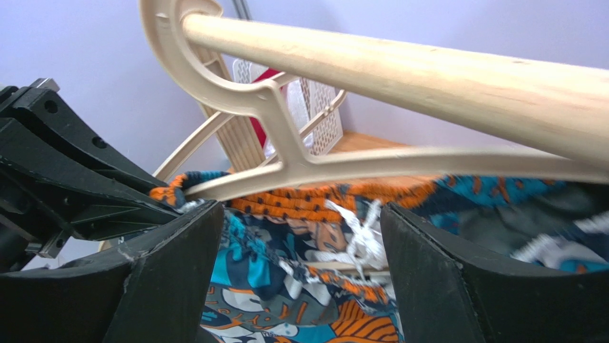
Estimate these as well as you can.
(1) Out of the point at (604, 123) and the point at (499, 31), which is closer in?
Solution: point at (604, 123)
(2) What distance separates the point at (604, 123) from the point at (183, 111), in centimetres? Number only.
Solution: 94.6
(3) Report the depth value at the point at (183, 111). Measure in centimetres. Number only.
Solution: 91.0
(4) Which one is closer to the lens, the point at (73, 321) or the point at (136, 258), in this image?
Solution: point at (73, 321)
